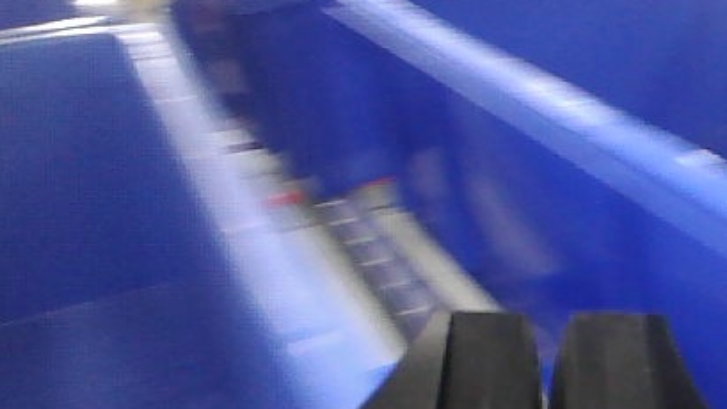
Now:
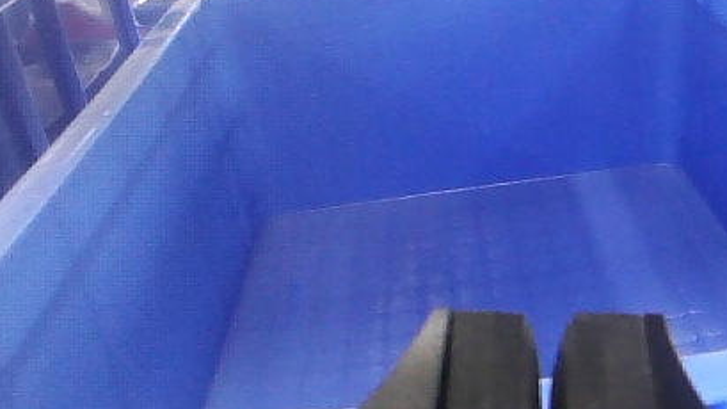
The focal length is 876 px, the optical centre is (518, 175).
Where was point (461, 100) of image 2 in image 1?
out of view
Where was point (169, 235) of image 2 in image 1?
out of view
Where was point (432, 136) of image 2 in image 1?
out of view
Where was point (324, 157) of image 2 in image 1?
out of view
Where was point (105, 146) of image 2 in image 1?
out of view
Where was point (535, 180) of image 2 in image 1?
out of view
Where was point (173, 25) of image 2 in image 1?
out of view
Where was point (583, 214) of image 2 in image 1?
[42, 364]
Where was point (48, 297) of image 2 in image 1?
out of view
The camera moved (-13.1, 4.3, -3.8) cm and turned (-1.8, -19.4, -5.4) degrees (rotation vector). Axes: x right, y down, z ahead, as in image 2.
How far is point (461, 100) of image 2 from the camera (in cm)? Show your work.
Match in image 1: out of view, so can't triangulate
Estimated depth ≈ 58.5 cm
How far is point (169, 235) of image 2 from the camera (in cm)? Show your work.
Match in image 1: out of view, so can't triangulate
Estimated depth ≈ 41.6 cm
